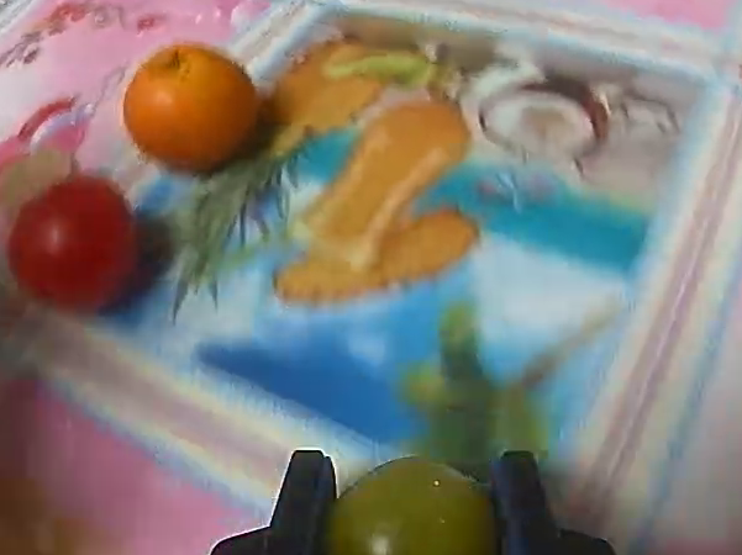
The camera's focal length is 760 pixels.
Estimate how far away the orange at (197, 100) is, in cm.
18.8
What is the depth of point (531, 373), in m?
0.142
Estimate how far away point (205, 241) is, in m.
0.176
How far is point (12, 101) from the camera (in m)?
0.235
